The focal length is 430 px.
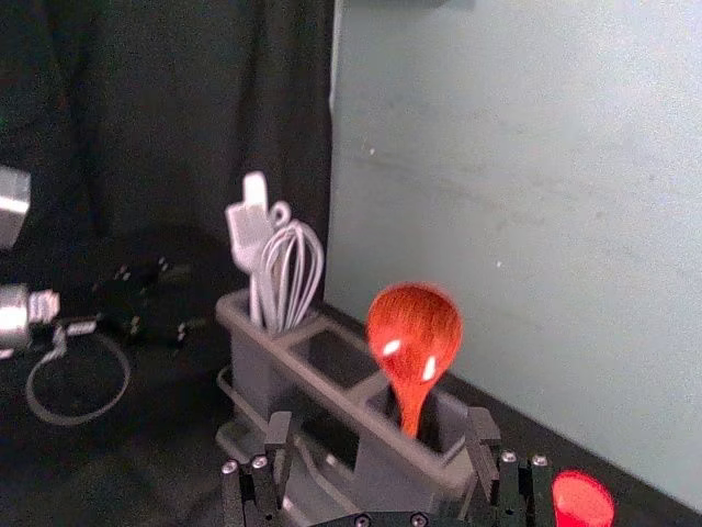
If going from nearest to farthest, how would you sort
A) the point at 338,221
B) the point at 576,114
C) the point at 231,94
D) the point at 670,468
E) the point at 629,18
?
the point at 629,18 → the point at 576,114 → the point at 670,468 → the point at 231,94 → the point at 338,221

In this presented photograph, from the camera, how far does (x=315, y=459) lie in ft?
1.335

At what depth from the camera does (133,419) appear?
43.8 cm

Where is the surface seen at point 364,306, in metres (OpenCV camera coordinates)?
(0.035, 0.102, 1.050)

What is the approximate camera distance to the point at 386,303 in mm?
282

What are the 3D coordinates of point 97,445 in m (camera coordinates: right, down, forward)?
(-0.241, 0.172, 0.408)

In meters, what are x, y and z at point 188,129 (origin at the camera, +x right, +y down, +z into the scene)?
(-0.312, -0.261, 0.827)

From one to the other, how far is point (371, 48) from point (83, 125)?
0.538 metres

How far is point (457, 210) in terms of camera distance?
2.678 ft

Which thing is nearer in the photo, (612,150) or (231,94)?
(612,150)

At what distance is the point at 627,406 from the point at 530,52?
1.959 feet

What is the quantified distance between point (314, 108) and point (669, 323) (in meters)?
0.744

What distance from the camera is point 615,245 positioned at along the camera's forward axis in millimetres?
659

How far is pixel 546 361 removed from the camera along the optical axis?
784mm

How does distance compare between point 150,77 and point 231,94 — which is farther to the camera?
point 231,94

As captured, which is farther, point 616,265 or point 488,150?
point 488,150

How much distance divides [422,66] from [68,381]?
2.391 feet

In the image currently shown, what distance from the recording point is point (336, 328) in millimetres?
345

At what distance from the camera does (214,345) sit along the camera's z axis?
559 mm

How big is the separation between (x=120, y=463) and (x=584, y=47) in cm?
77.0

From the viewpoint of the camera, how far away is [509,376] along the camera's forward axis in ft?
2.766

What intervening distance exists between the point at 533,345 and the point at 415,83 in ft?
1.742

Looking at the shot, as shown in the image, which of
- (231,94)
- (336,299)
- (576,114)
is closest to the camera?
(576,114)
